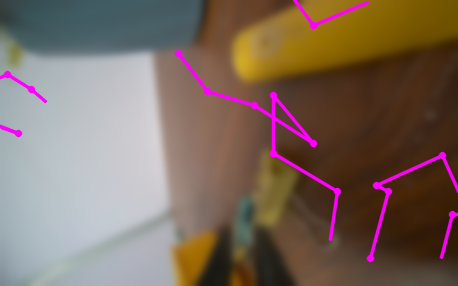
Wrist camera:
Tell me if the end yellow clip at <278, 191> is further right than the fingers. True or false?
true
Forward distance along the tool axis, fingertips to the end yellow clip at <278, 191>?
0.6 inches
